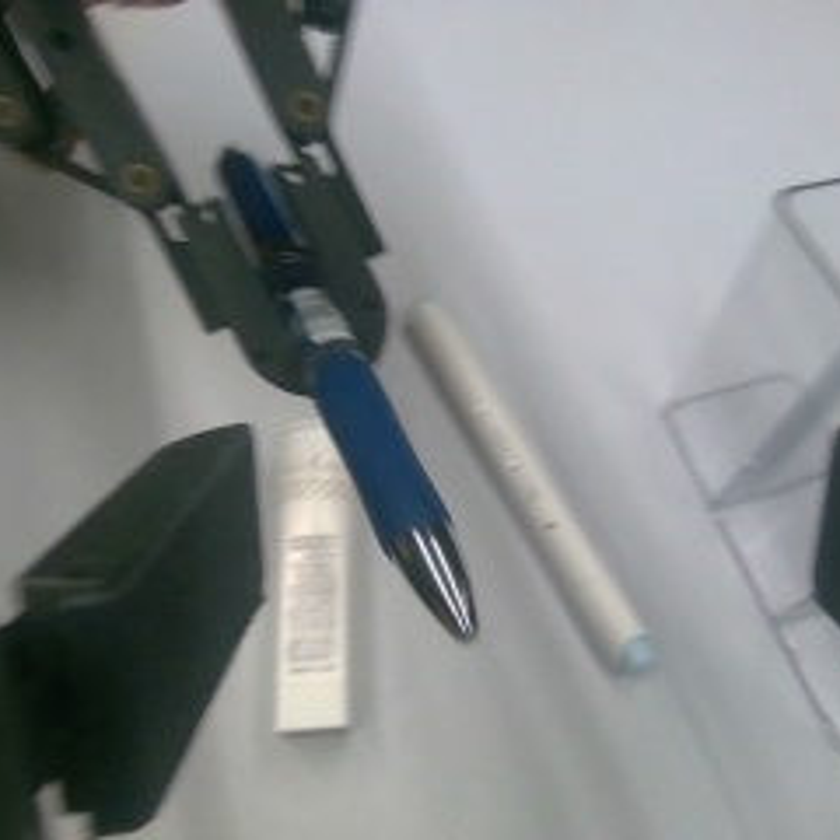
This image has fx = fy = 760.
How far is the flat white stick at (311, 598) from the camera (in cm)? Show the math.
True size ≈ 8.7 cm
Edges: (311, 421), (311, 729)
Size in the image = 729 − 421 = 308 px
Depth = focal length × true size / size in the image = 760 × 8.7 / 308 = 21.5 cm
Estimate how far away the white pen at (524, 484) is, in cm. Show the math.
True size ≈ 14.4 cm
Edges: (415, 305), (638, 669)
Size in the image = √((638 − 415)² + (669 − 305)²) = 427 px
Depth = focal length × true size / size in the image = 760 × 14.4 / 427 = 25.6 cm
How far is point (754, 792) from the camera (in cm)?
21.3
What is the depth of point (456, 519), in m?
0.25
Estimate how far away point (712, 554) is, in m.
0.25
